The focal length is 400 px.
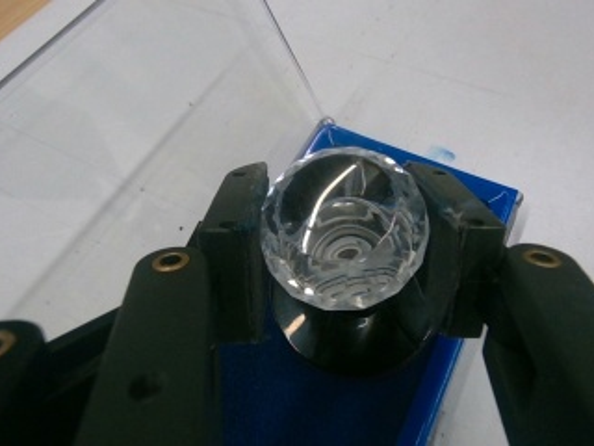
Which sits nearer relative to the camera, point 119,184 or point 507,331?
point 507,331

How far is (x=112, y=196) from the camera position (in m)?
0.187

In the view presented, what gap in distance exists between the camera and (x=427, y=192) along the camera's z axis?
9.6cm

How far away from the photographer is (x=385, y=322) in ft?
0.347

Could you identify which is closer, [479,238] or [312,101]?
[479,238]

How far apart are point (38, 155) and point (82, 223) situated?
0.176 feet

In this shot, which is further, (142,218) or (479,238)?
(142,218)

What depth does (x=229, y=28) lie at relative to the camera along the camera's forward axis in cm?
23.6

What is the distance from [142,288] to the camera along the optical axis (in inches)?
2.78

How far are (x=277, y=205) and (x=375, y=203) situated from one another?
0.079ft

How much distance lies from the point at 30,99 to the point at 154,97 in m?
0.072

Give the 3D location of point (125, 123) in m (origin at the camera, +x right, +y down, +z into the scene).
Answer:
(-0.088, -0.051, 0.208)

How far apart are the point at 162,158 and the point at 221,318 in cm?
12.9

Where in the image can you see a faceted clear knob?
(344, 227)

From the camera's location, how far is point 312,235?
97 millimetres

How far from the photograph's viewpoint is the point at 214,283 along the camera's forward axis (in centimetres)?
8.3

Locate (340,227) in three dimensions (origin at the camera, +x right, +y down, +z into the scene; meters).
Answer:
(0.011, 0.001, 0.098)

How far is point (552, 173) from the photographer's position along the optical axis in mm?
167
